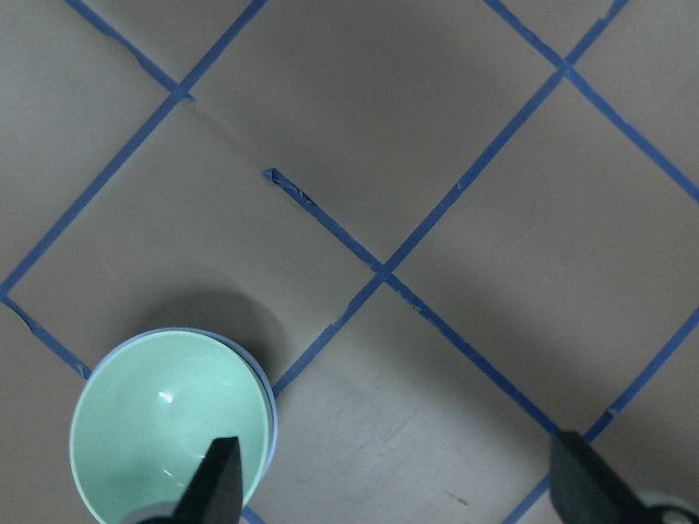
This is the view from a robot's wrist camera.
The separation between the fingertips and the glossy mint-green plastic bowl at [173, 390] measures 324 millimetres.
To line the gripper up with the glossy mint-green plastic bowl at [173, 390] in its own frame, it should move 166 millimetres left and 80 millimetres down.
